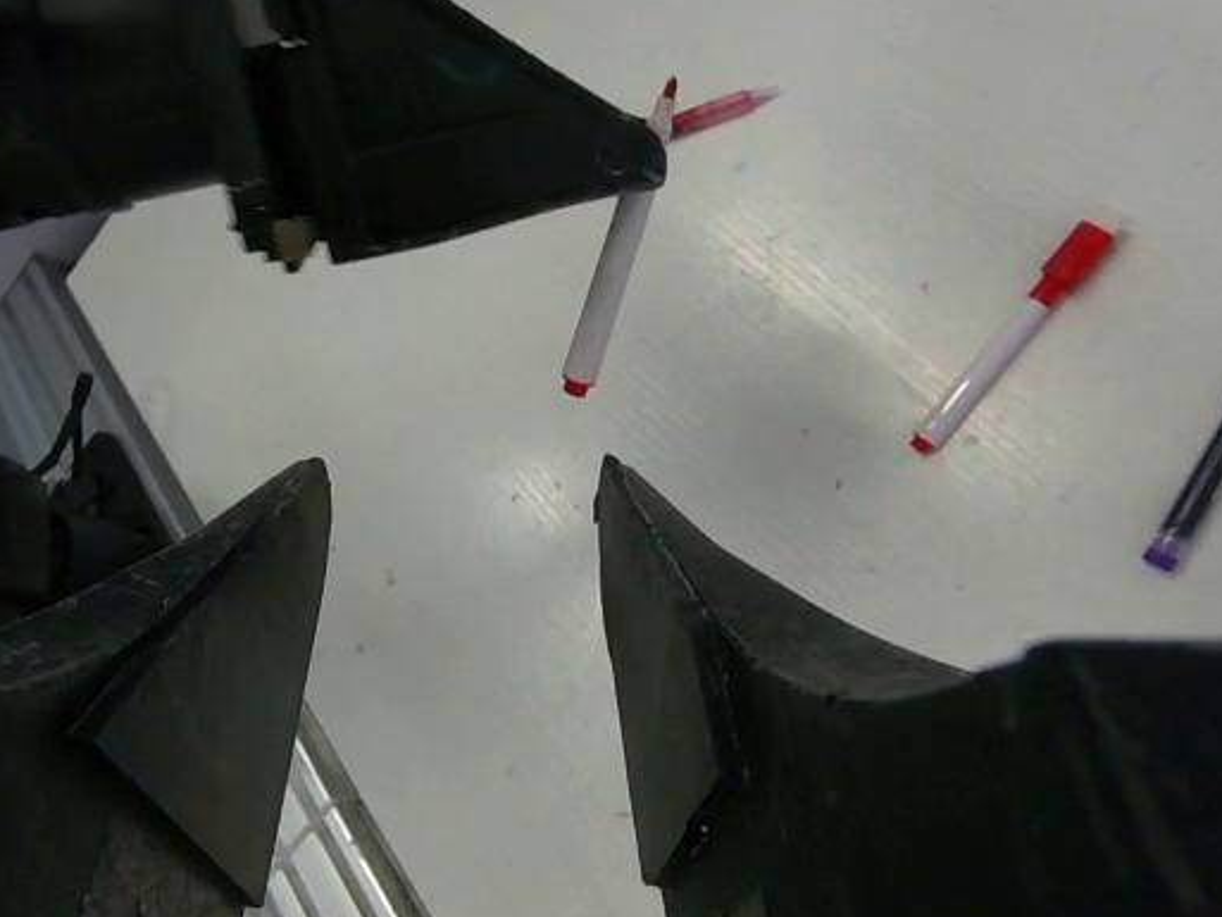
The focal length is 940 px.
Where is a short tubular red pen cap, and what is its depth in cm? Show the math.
Pixel: (1080, 253)
Opposite edges: (1041, 303), (1102, 227)
Apparent size = √((1102 − 1041)² + (303 − 227)²) = 97 px
True size ≈ 3.4 cm
Depth = focal length × true size ÷ apparent size = 940 × 3.4 ÷ 97 = 32.9 cm
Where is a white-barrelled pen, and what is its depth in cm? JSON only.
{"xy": [630, 217], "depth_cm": 24.1}
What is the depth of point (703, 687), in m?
0.070
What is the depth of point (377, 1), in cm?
20.8
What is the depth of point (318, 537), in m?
0.139
